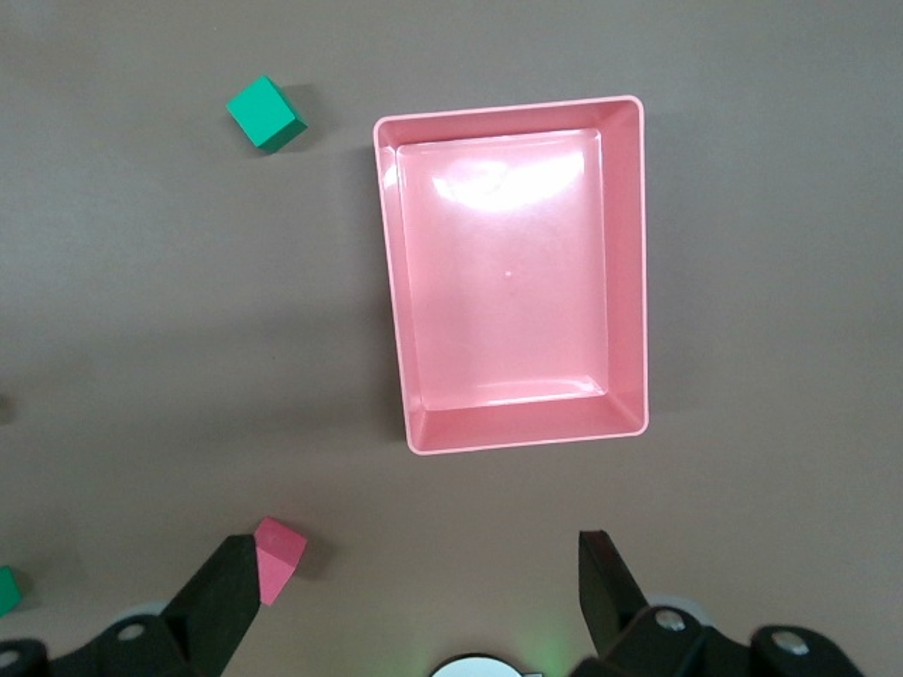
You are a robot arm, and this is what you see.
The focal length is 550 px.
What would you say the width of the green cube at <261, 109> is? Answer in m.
roughly 0.051 metres

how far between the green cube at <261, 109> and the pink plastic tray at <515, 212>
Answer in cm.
Looks like 27.5 centimetres.

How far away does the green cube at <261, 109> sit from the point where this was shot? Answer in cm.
Close to 52.2 centimetres.

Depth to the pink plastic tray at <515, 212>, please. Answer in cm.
The depth is 59.4 centimetres.

